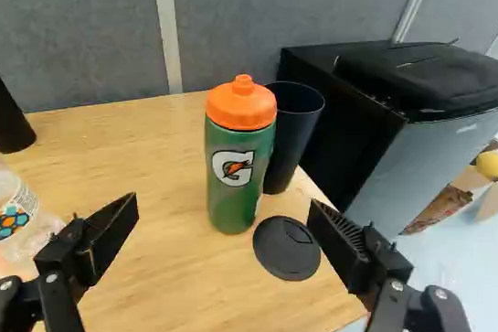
I'd like to know the width of the green bottle seen at (241, 107). Tell me briefly.
Just about 6.8cm.
Please report the distance between the lens and the green bottle seen at (241, 107). Tell me briefly.
18.9cm.
How far does the camera sit from the black cup seen at (300, 102)? Tell me briefly.
Depth: 32.2cm.
